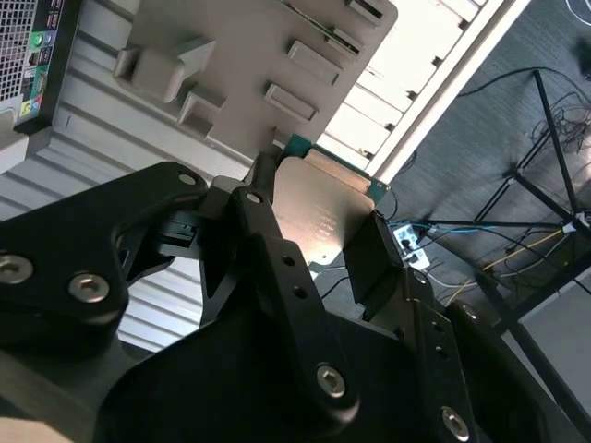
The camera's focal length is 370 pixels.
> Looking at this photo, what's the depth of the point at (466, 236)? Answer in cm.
143.9 cm
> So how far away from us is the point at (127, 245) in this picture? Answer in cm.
8.3 cm
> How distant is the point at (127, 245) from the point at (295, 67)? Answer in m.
0.330 m
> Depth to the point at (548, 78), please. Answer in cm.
116.2 cm
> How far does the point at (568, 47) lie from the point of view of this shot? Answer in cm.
111.7 cm
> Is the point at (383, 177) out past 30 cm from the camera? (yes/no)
yes
